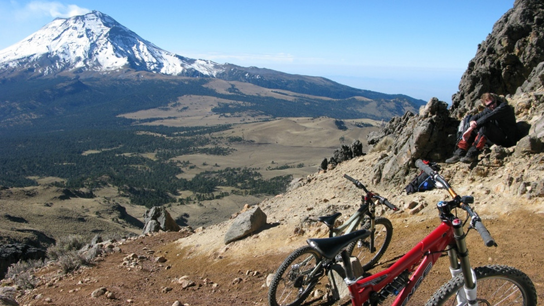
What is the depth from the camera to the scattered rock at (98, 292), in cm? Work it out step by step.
Edges: (90, 296), (106, 288)
Physical size across the line of sight ≈ 32.5 cm
Size in the image = √((106 - 90)² + (296 - 288)²) = 18 px
Focal length ≈ 390 px
Distance = focal length × physical size / size in the image = 390 × 32.5 / 18 = 704.2 cm
